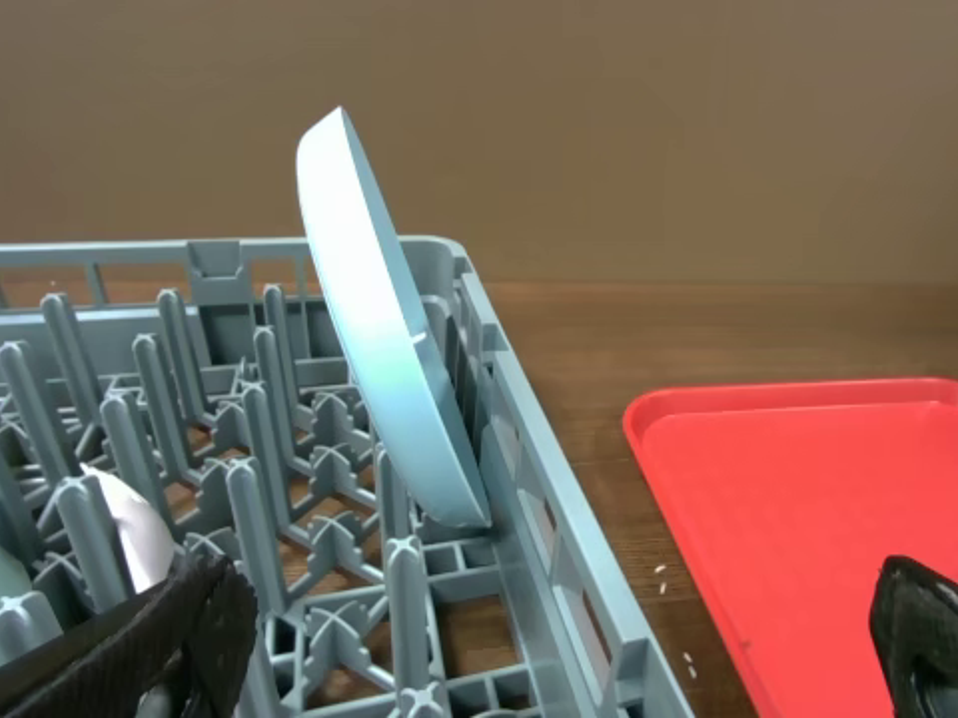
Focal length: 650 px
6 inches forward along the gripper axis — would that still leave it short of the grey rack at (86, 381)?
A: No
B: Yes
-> B
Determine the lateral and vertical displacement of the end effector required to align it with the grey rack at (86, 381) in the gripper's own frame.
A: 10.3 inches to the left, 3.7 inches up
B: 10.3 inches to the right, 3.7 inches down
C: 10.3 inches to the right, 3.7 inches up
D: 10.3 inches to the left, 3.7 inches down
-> D
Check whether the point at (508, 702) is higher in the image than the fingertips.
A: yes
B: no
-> B
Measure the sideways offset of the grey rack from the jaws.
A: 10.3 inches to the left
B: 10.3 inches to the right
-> A
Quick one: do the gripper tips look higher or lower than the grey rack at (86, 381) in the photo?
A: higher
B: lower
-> B
